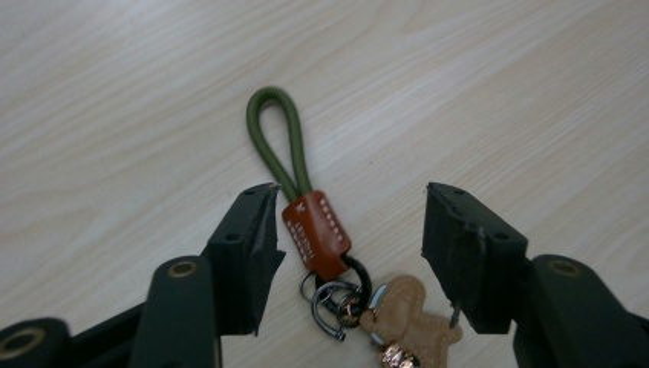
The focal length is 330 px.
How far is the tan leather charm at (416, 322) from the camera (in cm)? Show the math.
Real span ≈ 4.1 cm
Edges: (374, 297), (450, 342)
Apparent span = √((450 - 374)² + (342 - 297)²) = 88 px
Distance = focal length · real span / apparent span = 330 · 4.1 / 88 = 15.4 cm
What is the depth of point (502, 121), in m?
0.189
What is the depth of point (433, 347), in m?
0.149
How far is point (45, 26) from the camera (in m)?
0.193
